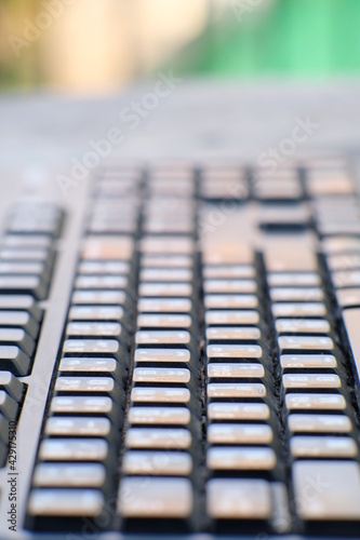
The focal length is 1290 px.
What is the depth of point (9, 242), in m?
0.367
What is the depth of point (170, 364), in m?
0.312
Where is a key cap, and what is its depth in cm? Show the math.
Location: (155, 498)
Opposite edges: (118, 498), (192, 498)
Apparent size = 192 − 118 = 74 px
Real size ≈ 1.6 cm
Distance from the camera = focal length × real size ÷ apparent size = 1290 × 1.6 ÷ 74 = 27.9 cm
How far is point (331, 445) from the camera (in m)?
0.287
